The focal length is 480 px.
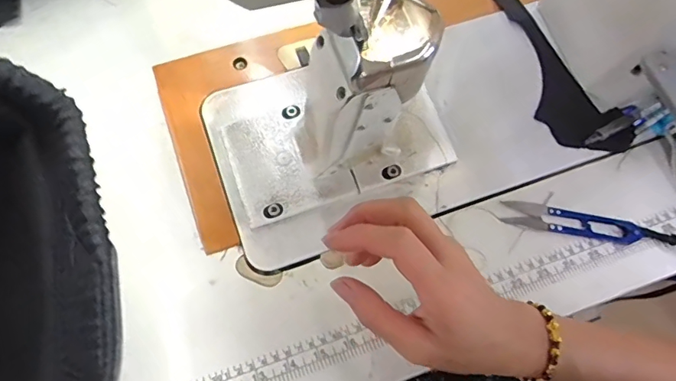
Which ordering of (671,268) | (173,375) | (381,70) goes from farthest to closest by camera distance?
(671,268), (173,375), (381,70)

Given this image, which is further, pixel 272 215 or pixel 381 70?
pixel 272 215

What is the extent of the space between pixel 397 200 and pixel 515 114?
0.271m

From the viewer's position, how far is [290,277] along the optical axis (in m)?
0.417

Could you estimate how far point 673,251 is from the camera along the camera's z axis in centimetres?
43.1

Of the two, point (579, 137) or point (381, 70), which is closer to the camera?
point (381, 70)

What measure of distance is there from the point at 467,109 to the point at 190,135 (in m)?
0.269

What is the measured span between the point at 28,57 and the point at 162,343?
0.343 metres

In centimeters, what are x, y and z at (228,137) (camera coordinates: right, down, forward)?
(-10.2, -5.0, 44.5)

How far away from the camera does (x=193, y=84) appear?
1.528 feet

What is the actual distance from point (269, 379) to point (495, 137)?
0.996ft

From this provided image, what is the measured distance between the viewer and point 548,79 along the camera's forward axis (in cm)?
49.4

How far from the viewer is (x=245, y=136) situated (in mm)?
441

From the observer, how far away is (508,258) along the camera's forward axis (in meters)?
0.429

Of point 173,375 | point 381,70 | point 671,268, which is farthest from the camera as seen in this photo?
point 671,268

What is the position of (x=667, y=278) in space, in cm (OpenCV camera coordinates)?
(28.9, 7.6, 42.8)

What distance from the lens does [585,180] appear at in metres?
0.457

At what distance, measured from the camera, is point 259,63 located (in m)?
0.478

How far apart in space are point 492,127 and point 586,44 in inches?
5.00

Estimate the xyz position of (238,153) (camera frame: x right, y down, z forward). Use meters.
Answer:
(-0.092, -0.034, 0.439)

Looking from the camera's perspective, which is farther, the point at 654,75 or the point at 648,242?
the point at 648,242

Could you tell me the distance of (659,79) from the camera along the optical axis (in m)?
0.389

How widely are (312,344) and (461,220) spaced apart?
0.564 feet
